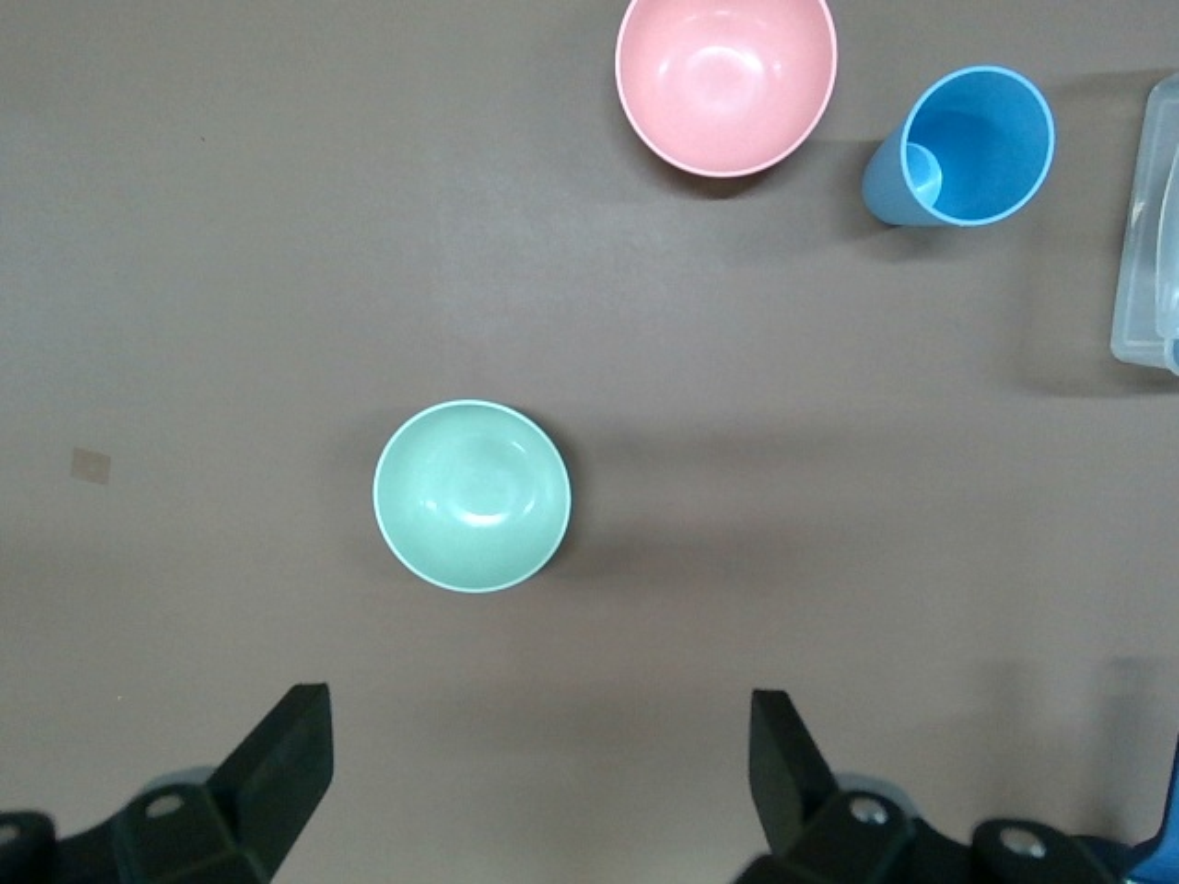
how wide the green bowl at (472,498) is? (Unit: cm)
13.6cm
Find the distance between the green bowl at (472,498) and the camera. (Unit: cm)
53.7cm
